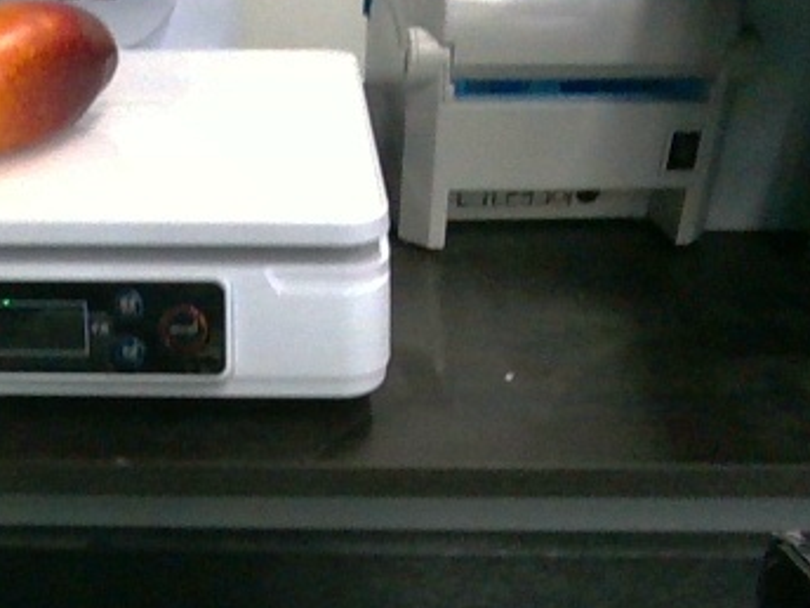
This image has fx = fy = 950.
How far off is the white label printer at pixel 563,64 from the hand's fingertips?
0.449 m
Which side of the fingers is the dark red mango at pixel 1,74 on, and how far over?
left: 0.123 m
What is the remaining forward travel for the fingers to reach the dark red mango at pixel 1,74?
0.310 m
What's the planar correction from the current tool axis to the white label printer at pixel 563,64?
right: 0.135 m / down: 0.039 m
